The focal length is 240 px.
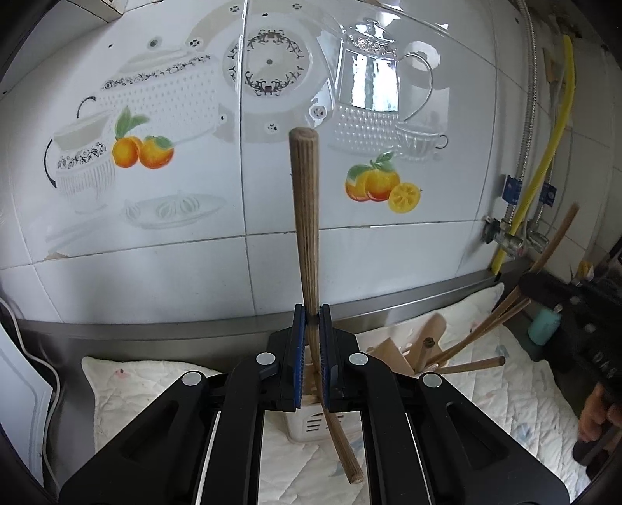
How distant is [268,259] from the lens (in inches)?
9.80

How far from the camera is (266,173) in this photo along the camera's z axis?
203mm

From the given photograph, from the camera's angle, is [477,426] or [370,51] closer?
[477,426]

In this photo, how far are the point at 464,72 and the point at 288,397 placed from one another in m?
0.352

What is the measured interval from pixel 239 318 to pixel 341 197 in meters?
0.185

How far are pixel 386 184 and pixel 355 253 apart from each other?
87 mm

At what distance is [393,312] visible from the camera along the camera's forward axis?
0.314 meters

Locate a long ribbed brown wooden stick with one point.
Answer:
[305,218]

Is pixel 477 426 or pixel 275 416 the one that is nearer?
pixel 477 426

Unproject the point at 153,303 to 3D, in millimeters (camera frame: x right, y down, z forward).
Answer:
(-191, 63, 235)

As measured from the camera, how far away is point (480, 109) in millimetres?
218

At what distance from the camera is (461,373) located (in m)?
0.310

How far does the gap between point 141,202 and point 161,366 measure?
20.7cm

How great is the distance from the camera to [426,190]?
0.849 feet

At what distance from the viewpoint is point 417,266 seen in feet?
1.047

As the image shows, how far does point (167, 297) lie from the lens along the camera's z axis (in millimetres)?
236

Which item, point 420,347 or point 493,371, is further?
point 493,371

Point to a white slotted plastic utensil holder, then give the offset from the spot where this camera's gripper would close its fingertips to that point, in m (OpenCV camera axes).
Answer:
[311,425], offset (-0.002, 0.142, 0.064)

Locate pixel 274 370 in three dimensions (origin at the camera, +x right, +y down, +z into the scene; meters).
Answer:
(-0.014, 0.041, 0.075)
